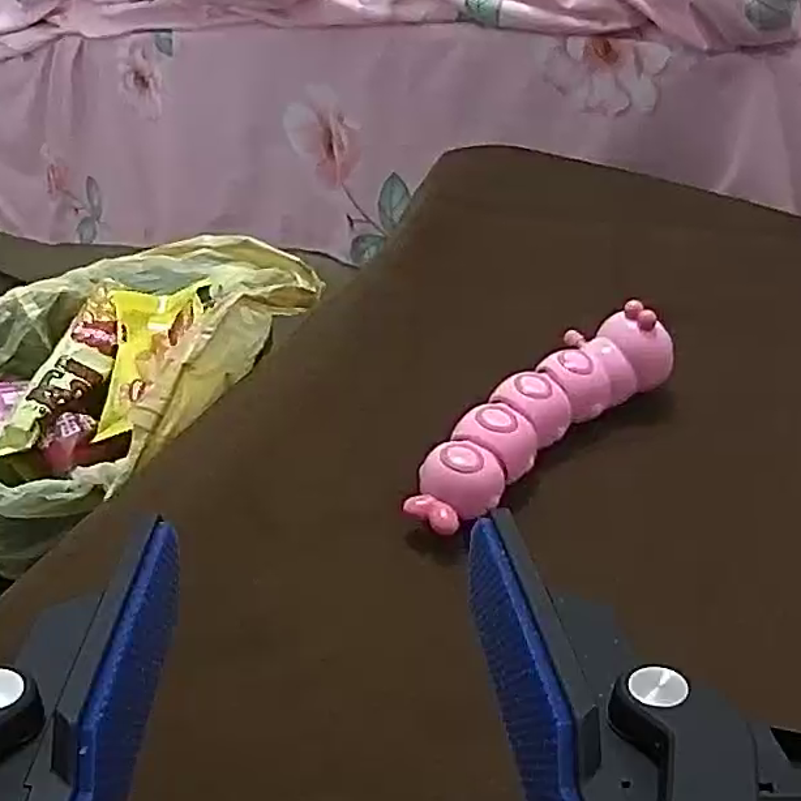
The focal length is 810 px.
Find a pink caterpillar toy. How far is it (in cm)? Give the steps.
Pixel: (551, 411)
Opposite edges: (505, 379), (552, 443)
Span in the image = √((552 - 505)² + (443 - 379)²) = 79 px
True span ≈ 3.2 cm
Distance = focal length · true span / span in the image = 810 · 3.2 / 79 = 32.8 cm
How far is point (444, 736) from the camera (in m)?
0.221
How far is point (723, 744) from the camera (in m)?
0.064
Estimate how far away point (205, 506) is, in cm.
30.7
